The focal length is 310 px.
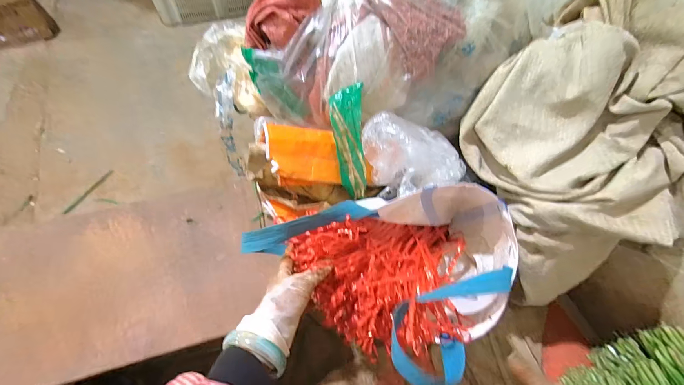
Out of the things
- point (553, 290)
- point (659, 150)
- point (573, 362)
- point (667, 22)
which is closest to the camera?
point (667, 22)

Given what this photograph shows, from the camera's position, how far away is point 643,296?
60.6 cm

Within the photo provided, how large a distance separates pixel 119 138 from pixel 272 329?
109.0 centimetres

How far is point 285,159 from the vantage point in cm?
41.9

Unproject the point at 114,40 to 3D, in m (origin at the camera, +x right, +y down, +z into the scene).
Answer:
(-1.028, -0.687, 1.382)

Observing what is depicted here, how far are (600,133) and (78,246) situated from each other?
884 mm

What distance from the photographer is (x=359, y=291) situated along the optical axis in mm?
349

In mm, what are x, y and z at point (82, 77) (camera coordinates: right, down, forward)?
(-1045, -461, 1232)

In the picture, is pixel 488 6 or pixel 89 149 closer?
pixel 488 6

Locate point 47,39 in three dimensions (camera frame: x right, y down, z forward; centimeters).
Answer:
(-126.1, -65.3, 130.7)

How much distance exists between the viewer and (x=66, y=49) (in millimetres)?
1308

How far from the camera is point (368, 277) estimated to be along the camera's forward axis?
0.36m

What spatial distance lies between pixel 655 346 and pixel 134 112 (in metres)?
1.57

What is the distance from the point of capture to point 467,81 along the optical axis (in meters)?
0.48

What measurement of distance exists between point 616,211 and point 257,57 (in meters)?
0.58

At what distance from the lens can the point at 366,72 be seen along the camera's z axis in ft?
1.50

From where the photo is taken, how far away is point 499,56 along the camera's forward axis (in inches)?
18.77

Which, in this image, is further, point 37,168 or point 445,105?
point 37,168

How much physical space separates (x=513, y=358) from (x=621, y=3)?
50.6 centimetres

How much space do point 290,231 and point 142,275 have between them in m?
0.33

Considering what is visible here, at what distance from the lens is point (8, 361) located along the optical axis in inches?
16.86

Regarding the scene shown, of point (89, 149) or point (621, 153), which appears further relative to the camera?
point (89, 149)

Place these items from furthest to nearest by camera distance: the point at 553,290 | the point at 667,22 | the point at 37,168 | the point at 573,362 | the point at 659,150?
the point at 37,168
the point at 573,362
the point at 553,290
the point at 659,150
the point at 667,22
